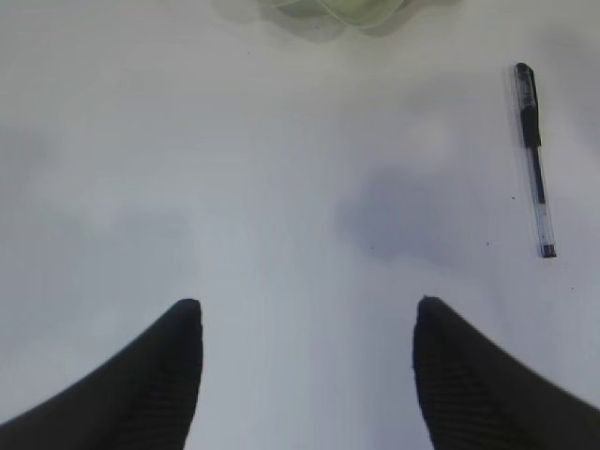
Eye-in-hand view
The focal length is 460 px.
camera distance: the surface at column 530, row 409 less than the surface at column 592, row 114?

Yes

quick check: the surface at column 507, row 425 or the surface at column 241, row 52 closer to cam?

The surface at column 507, row 425

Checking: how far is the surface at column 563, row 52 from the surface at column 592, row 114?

5.7 cm

